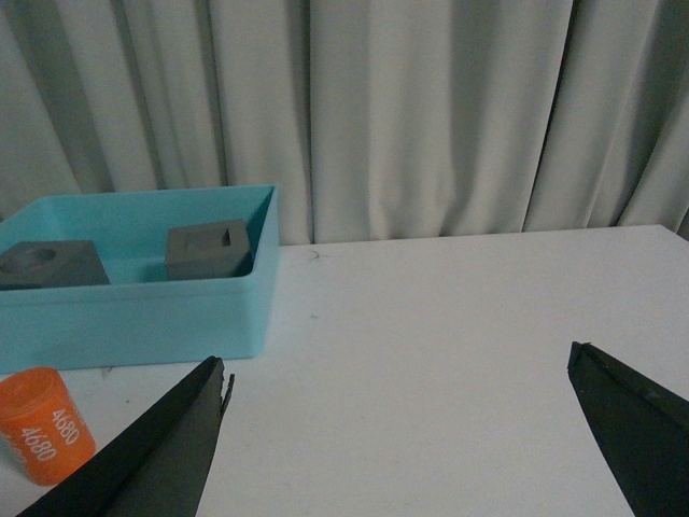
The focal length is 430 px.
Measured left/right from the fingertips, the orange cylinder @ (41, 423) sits 0.221 m to the left.
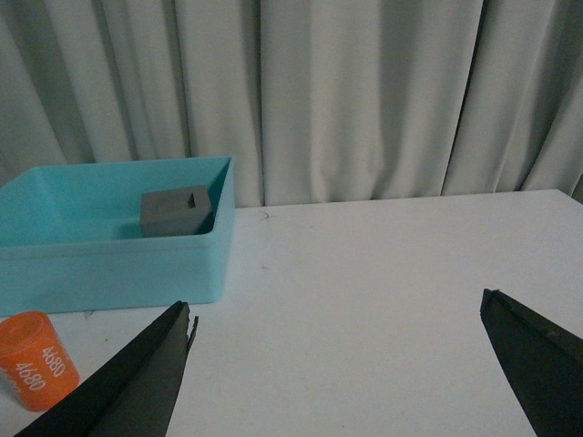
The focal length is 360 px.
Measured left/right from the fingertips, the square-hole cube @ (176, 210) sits 0.158 m to the left.
